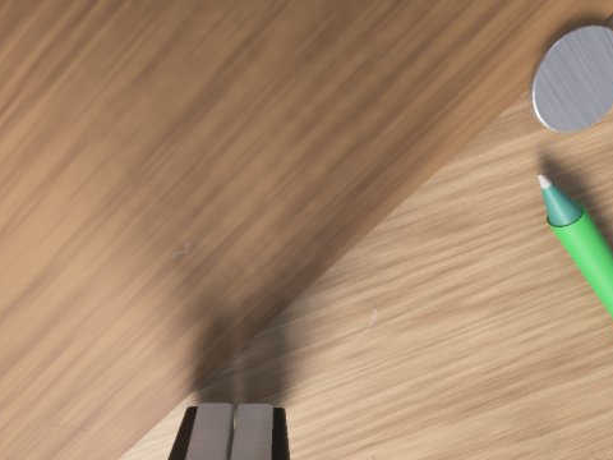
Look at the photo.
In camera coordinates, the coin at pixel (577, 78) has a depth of 0.09m.
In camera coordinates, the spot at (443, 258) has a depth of 0.11m.
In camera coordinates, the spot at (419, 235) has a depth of 0.10m.
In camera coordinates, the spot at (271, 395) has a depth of 0.11m.
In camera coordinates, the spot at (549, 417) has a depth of 0.14m.
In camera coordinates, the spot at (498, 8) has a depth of 0.08m.
